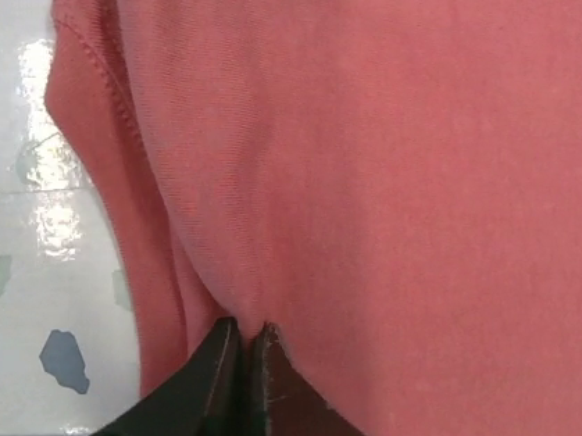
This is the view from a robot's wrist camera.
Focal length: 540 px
**Question:** Determine whether the pink cloth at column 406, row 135 is within 11 centimetres of the end-effector fingertips.
(1) No
(2) Yes
**Answer:** (2) Yes

